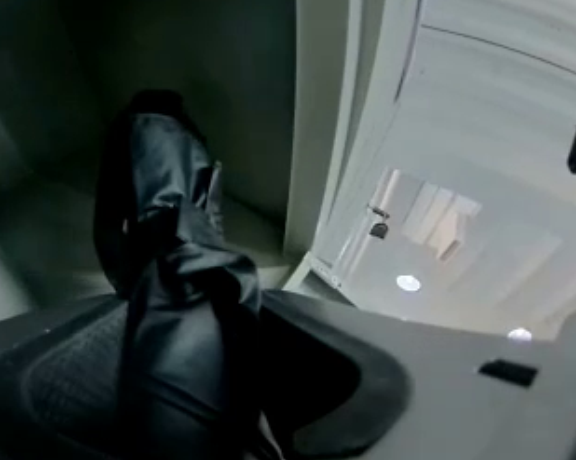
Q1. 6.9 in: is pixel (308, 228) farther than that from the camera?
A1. yes

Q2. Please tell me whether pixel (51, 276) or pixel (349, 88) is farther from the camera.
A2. pixel (51, 276)

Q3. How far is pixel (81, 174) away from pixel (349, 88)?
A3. 13.6 in

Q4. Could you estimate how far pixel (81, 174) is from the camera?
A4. 12.0 in

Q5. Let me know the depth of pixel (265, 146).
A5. 8.3 in

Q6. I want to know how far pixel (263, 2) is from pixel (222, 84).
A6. 2.8 in

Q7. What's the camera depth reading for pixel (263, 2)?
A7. 5.1 in

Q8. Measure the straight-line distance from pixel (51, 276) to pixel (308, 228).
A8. 10.1 in

